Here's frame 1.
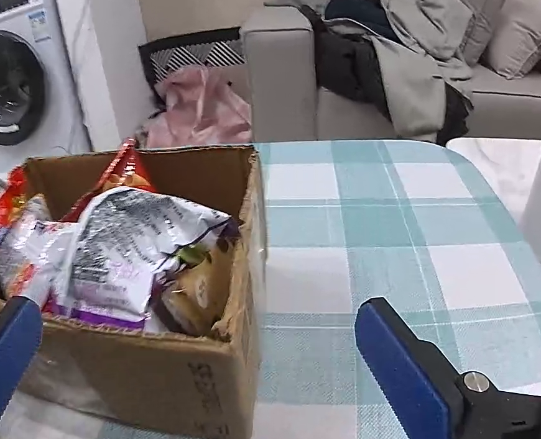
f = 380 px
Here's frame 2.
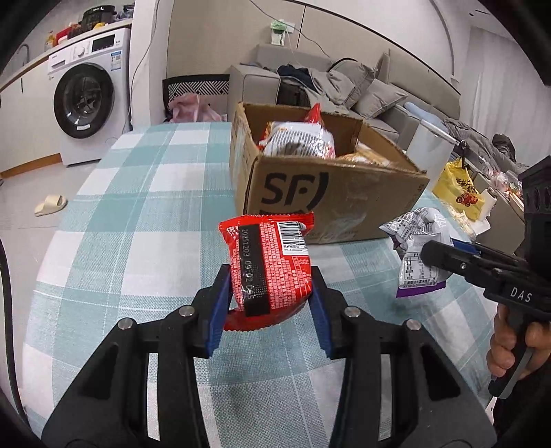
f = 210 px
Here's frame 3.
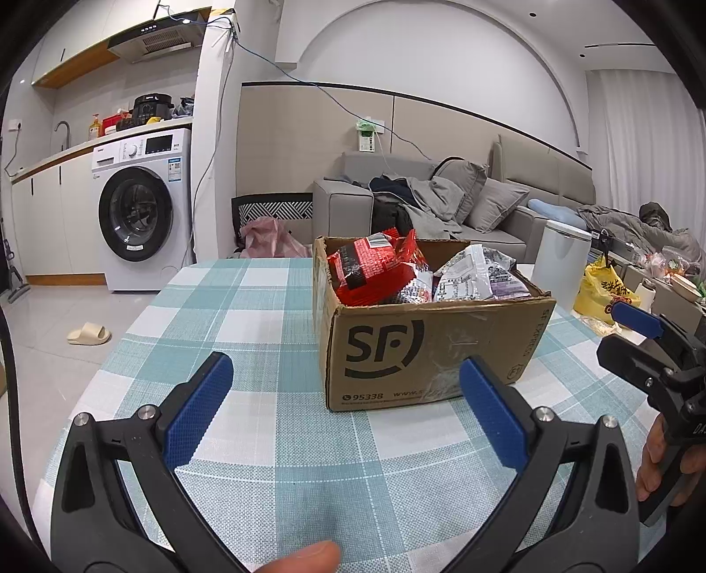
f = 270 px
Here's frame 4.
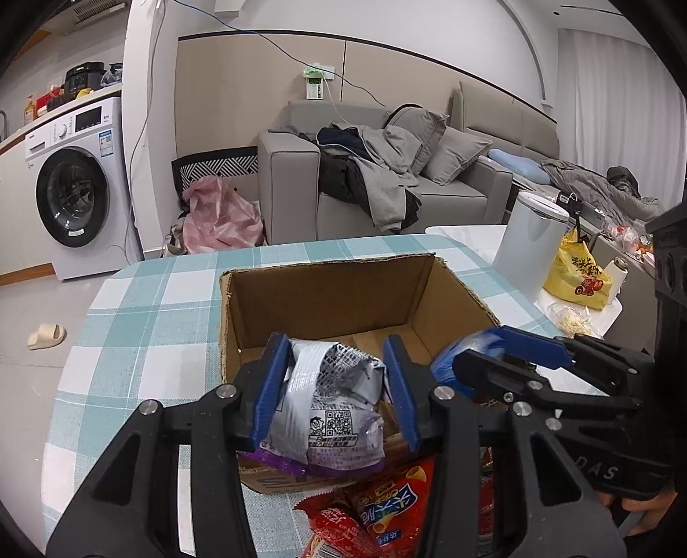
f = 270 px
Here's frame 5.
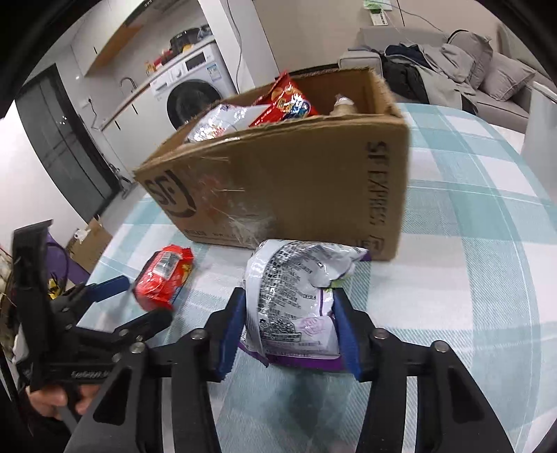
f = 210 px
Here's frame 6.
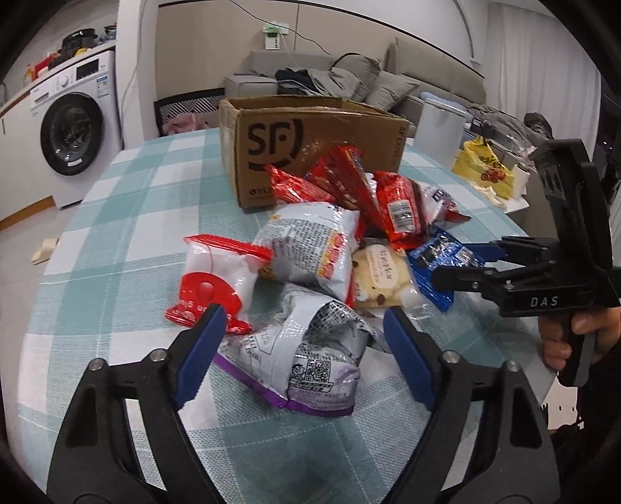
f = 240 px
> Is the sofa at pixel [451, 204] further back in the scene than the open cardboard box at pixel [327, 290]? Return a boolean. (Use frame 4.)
true
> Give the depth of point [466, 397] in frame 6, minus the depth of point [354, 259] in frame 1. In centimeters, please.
-29.3
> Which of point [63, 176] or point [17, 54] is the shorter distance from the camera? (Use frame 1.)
point [63, 176]
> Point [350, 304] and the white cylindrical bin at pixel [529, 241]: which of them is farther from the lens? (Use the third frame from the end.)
white cylindrical bin at pixel [529, 241]
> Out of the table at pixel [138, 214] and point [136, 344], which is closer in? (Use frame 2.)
point [136, 344]
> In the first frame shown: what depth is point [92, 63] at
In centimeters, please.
159.8
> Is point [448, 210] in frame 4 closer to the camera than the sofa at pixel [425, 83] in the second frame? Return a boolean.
true
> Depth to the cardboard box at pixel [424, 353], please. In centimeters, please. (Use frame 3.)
23.0
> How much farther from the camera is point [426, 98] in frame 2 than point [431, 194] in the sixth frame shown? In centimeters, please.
201.5
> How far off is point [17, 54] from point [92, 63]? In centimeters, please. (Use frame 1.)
38.3
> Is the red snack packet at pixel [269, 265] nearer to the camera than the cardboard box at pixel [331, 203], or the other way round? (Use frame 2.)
red snack packet
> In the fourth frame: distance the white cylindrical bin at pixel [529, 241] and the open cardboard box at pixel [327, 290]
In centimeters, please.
59.4
